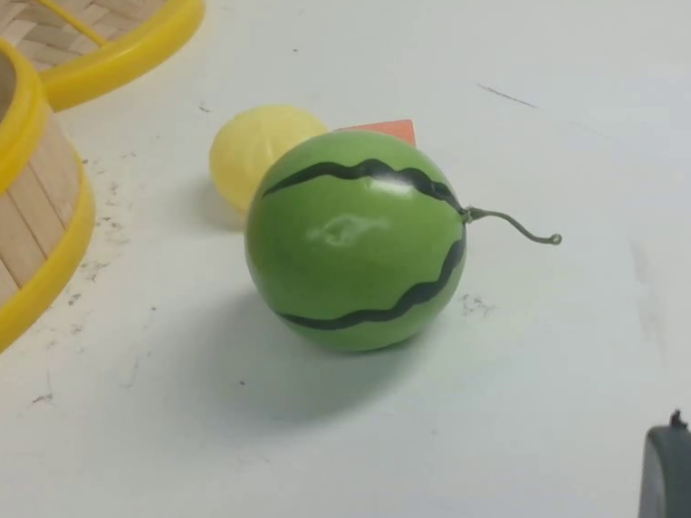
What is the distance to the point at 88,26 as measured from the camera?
50.7 cm

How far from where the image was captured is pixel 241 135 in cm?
36.3

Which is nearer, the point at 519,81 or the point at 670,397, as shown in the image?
the point at 670,397

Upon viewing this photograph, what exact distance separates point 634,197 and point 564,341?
88 mm

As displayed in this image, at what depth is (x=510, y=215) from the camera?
13.55 inches

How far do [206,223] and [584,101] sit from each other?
19.1cm

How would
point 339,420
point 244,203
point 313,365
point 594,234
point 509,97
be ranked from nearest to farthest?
point 339,420
point 313,365
point 594,234
point 244,203
point 509,97

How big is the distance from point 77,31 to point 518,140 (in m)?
0.274

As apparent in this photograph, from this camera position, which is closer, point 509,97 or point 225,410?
point 225,410

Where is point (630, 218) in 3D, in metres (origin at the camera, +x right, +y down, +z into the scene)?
(0.116, -0.017, 0.327)

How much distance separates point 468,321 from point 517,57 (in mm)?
200

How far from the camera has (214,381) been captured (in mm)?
305

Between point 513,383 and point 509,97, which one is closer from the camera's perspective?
point 513,383

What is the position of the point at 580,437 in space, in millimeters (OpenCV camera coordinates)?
(74, 57, 253)

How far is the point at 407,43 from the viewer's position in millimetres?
479

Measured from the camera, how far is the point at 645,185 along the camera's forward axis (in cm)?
34.2

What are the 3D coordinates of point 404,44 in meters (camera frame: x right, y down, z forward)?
(0.034, -0.123, 0.478)

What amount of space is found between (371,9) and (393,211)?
0.302 meters

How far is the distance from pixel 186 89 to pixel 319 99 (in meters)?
0.083

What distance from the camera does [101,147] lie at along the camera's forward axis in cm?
45.0

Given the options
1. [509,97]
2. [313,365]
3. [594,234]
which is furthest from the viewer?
[509,97]

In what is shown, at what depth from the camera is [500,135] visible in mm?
391

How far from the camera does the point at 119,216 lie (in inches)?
15.64
